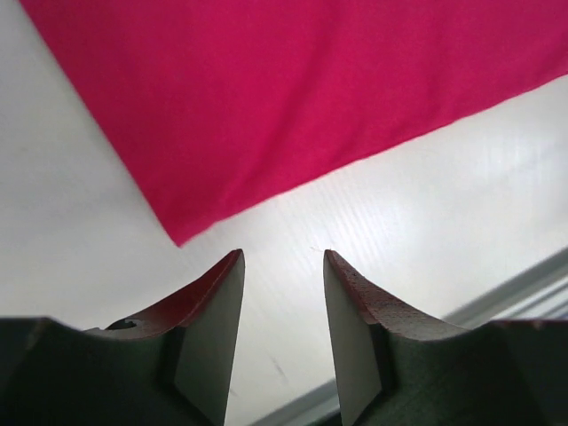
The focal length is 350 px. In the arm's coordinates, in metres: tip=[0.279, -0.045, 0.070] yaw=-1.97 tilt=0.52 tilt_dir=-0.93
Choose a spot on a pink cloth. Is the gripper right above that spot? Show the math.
Pink cloth: at (227, 102)
Going straight down, the gripper lands at: (255, 207)
Error right in the image ~ -0.012 m
Error up in the image ~ 0.058 m
Image right, in the arm's axes = (cos(yaw), sin(yaw)) = (cos(-1.97), sin(-1.97)) = (-0.389, -0.921)
Image up, in the arm's axes = (-sin(yaw), cos(yaw)) = (0.921, -0.389)
Move = error right * image right + error up * image up = -0.012 * (-0.389, -0.921) + 0.058 * (0.921, -0.389) = (0.058, -0.012) m
New position = tip + move = (0.279, -0.045) + (0.058, -0.012) = (0.337, -0.057) m
Length of the move = sqrt(0.058**2 + (-0.012)**2) = 0.059 m
Lined up (within 0.02 m)? 0.059 >= 0.02, so no
